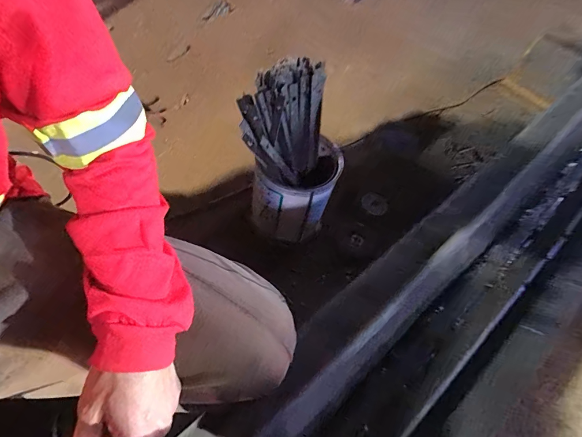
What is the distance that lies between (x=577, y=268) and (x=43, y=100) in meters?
0.652

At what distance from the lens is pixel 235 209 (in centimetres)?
80.7

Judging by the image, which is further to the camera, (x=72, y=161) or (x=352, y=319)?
(x=352, y=319)

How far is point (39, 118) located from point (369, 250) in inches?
25.46

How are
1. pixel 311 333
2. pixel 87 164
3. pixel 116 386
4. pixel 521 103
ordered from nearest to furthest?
pixel 116 386 < pixel 87 164 < pixel 311 333 < pixel 521 103

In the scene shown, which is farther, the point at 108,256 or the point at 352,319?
the point at 352,319

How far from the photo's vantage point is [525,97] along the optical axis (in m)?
1.194

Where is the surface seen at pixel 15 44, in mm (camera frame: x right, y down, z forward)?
(-173, -109, 202)

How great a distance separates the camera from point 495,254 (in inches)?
21.52

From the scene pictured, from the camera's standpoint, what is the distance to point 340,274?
2.546ft

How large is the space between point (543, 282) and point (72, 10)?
23.91 inches

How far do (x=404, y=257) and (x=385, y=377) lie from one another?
0.172m

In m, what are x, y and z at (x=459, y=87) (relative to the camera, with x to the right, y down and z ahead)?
(0.550, -0.434, 1.237)

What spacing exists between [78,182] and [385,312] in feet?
1.141

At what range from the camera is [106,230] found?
11.55 inches

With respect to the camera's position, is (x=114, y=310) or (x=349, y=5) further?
(x=349, y=5)

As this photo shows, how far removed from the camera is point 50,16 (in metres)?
0.214

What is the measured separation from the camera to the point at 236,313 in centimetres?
34.4

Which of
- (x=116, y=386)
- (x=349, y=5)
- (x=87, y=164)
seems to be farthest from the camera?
(x=349, y=5)

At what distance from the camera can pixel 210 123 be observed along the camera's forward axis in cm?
135.8

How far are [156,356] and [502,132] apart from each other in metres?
1.036

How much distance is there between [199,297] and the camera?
347 mm

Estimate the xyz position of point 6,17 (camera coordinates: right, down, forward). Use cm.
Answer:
(-16.5, -11.7, 18.7)
